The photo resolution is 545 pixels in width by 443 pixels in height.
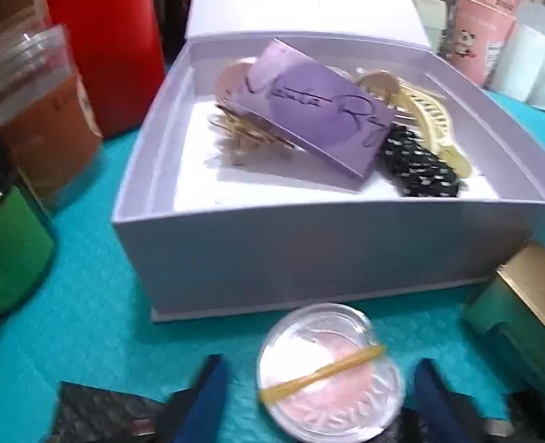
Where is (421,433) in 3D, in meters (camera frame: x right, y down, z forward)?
(0.056, 0.080, 0.098)

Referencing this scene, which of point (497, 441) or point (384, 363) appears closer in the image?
point (497, 441)

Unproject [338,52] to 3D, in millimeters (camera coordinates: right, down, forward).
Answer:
(54, -156, 268)

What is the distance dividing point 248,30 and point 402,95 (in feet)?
0.459

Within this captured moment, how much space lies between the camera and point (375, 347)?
0.115 meters

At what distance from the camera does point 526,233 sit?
4.82 inches

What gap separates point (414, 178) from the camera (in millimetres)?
175

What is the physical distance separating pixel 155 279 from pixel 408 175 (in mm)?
146

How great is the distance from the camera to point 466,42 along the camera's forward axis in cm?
35.1

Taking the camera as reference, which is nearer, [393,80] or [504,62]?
[393,80]

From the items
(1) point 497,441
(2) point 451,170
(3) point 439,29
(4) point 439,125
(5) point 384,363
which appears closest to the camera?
(1) point 497,441

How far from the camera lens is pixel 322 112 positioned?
0.182 m

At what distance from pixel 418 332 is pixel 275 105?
14.0cm

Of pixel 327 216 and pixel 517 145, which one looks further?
pixel 517 145

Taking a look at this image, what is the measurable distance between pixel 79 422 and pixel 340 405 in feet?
0.353

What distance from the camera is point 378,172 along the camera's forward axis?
20.4 centimetres

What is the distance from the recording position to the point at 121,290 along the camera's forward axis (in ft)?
0.480

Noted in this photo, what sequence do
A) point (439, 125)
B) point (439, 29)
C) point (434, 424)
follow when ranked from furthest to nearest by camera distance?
point (439, 29)
point (439, 125)
point (434, 424)

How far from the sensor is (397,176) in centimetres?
19.6

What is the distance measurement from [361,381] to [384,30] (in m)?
0.297

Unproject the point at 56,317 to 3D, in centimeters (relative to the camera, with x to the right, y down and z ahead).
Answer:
(-11.1, 4.2, 13.5)

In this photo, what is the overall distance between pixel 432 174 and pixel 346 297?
0.089 m

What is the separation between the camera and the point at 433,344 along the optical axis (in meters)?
0.125
